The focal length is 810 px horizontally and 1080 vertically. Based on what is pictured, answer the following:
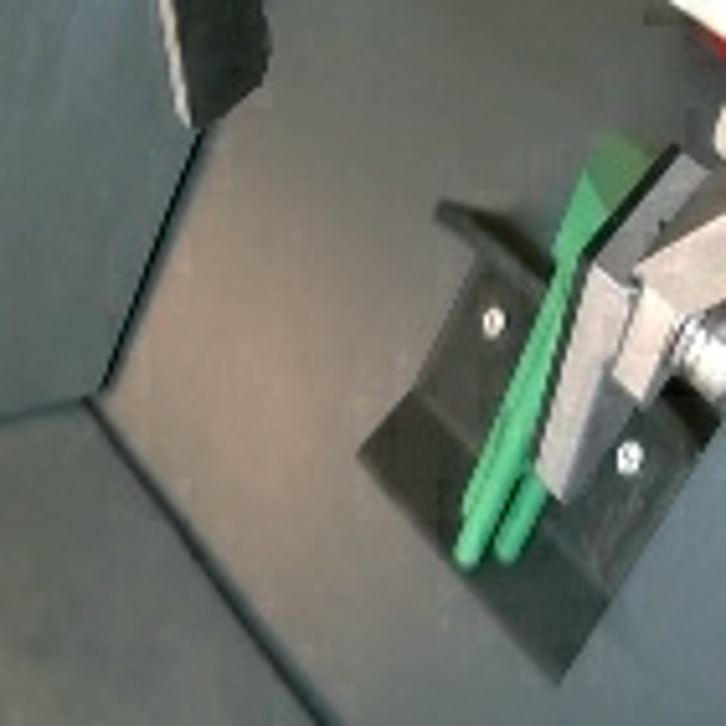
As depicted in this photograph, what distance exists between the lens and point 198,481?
47.9 centimetres

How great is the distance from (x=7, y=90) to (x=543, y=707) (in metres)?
0.370

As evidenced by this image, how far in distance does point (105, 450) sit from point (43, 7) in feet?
0.655

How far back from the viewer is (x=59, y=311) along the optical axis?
0.483 metres

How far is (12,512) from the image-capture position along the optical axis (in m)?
0.484

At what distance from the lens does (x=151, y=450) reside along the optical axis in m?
0.494

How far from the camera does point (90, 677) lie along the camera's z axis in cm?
44.3

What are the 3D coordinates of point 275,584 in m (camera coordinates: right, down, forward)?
(-0.050, 0.095, 0.455)

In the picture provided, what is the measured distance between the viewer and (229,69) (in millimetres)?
162

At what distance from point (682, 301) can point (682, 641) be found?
29.0cm

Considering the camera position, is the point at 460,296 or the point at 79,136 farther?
the point at 79,136

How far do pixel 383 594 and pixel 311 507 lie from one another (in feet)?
0.178

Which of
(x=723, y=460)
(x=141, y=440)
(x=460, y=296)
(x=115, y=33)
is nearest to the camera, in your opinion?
(x=723, y=460)

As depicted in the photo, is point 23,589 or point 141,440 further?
point 141,440

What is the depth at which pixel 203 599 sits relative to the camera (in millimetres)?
463

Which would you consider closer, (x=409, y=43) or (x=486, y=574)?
(x=486, y=574)

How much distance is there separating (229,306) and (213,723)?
0.175 meters

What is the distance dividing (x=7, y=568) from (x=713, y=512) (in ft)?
1.263

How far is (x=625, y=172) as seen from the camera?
264 millimetres

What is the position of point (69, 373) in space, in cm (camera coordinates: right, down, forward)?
(-18.5, 0.5, 49.9)

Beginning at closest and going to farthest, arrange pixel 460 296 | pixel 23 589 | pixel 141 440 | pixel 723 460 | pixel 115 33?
pixel 723 460, pixel 460 296, pixel 115 33, pixel 23 589, pixel 141 440

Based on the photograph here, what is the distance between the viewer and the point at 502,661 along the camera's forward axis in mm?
393

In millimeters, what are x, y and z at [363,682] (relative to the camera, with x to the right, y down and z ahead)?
(0, 130, 431)
